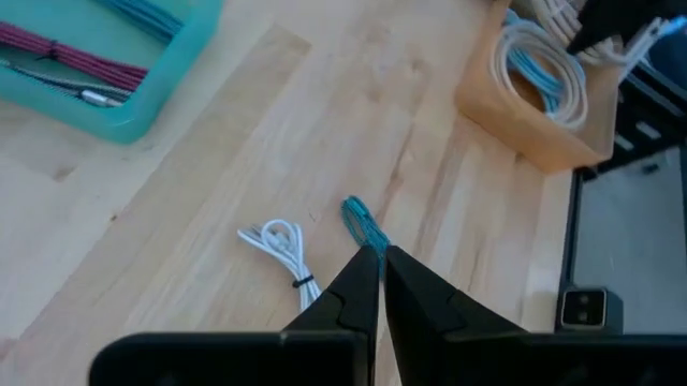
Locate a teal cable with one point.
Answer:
(364, 221)

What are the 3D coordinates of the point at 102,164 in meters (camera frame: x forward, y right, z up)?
(0.272, -0.193, 0.025)

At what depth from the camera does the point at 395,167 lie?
371mm

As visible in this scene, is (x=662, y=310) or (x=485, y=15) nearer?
(x=485, y=15)

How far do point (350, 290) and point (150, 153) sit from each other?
0.903 feet

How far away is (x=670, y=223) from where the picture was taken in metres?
1.932

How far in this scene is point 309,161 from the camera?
0.337m

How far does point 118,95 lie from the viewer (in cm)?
27.3

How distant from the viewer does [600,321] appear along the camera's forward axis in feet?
1.091

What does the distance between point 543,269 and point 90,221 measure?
44.4 centimetres

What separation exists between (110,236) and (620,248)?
215.7 centimetres

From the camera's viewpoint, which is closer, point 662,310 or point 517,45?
point 517,45

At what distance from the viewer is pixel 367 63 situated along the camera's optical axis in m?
0.407

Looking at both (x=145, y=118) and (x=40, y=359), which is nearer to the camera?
(x=40, y=359)

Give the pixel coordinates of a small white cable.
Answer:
[281,242]

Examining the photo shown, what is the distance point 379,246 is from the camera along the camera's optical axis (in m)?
0.318

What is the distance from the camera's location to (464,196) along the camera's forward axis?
0.390 metres

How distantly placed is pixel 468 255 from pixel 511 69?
0.283 m

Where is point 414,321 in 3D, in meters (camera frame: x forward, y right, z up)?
(0.072, 0.014, -0.026)
